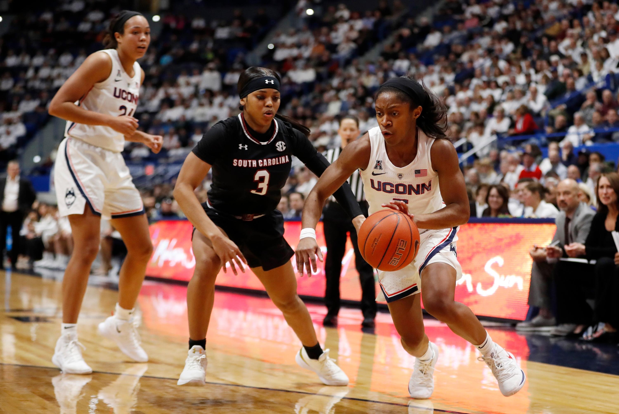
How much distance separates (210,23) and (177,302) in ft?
61.8

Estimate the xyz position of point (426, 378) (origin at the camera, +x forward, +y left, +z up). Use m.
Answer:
(3.64, -0.66, -0.97)

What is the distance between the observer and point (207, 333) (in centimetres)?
564

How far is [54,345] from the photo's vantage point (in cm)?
509

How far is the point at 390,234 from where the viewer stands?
316 centimetres

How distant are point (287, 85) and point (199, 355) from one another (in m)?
17.4

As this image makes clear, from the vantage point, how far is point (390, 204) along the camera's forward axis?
3.28 meters

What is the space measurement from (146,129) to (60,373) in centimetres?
1766

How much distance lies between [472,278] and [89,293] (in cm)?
542

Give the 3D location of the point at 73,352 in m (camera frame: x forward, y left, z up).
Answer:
(4.13, 1.52, -0.94)

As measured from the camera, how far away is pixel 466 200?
11.3 feet

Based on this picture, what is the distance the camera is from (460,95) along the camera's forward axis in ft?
46.6

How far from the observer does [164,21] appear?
990 inches

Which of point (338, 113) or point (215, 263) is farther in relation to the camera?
point (338, 113)

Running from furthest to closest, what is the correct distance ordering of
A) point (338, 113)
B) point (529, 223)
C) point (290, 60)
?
point (290, 60), point (338, 113), point (529, 223)

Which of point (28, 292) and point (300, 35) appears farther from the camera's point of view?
point (300, 35)

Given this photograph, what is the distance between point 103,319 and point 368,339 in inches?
112

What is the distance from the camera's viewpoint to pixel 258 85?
361cm

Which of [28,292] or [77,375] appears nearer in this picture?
[77,375]

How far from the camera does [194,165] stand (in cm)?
356

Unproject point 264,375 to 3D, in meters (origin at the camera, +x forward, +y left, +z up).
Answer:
(4.20, 0.30, -1.11)

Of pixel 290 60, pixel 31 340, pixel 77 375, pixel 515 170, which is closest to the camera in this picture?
pixel 77 375

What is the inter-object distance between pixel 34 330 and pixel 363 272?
313 cm
